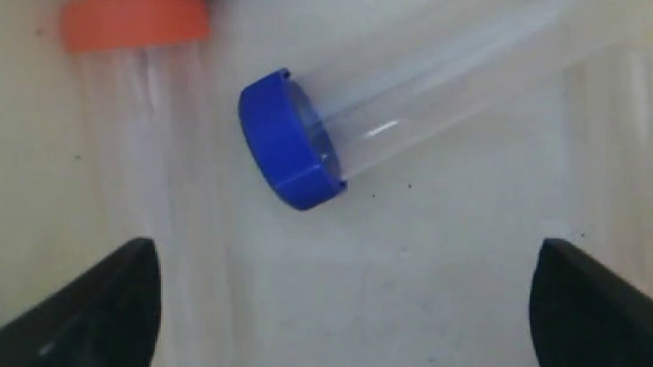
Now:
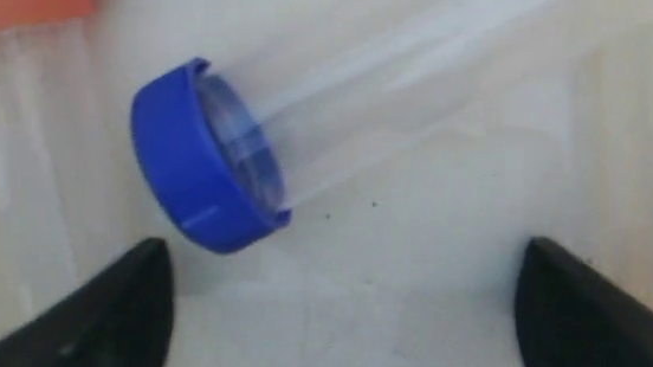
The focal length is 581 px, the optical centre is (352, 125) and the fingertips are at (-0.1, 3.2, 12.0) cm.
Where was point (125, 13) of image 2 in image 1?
[231, 41]
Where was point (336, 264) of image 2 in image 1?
[380, 234]
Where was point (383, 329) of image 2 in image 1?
[416, 289]
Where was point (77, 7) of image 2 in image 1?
[197, 33]
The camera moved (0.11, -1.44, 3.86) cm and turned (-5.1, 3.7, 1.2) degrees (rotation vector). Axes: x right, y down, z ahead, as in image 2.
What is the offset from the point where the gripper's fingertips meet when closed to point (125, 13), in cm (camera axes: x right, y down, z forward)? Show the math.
In image 1: (231, 41)
Lens distortion: small
Without the rotation = (231, 41) rotated by (5.1, -3.7, -1.2) degrees = (186, -11)
Shift in x = 186 − 125 = 61 px
Pixels from centre = 186 − 352 = -166 px
Depth = (focal length × move right − pixels from centre × move ahead) ÷ shift = (581 × 0.11 − (-166) × 3.86) ÷ 61 = (63.91 − (-640.76)) ÷ 61 = 704.67 ÷ 61 = 11.6 cm
Right of the camera = (x − centre x) × depth ÷ focal length = (125 − 352) × 11.6 ÷ 581 = -4.5 cm
Down from the camera = (y − centre y) × depth ÷ focal length = (13 − 125) × 11.6 ÷ 581 = -2.2 cm
Offset = (right, down, depth) − fingertips = (-4.5, -2.2, 11.6) − (-0.1, 3.2, 12.0) = (-4.4, -5.4, -0.4) cm
Between the fingers? no
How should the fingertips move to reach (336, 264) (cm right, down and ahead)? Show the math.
In image 1: (380, 234)
Lens distortion: small
Without the rotation = (380, 234) rotated by (5.1, -3.7, -1.2) degrees = (344, 181)
Shift in y = 181 − 264 = -83 px
Pixels from centre = 181 − 125 = 56 px
Depth = (focal length × move down − pixels from centre × move ahead) ÷ shift = (581 × (-1.44) − 56 × 3.86) ÷ (-83) = (-836.64 − 216.16) ÷ (-83) = -1052.8 ÷ (-83) = 12.7 cm
Right of the camera = (x − centre x) × depth ÷ focal length = (336 − 352) × 12.7 ÷ 581 = -0.3 cm
Down from the camera = (y − centre y) × depth ÷ focal length = (264 − 125) × 12.7 ÷ 581 = 3.0 cm
Offset = (right, down, depth) − fingertips = (-0.3, 3.0, 12.7) − (-0.1, 3.2, 12.0) = (-0.2, -0.2, 0.7) cm
Between the fingers? maybe
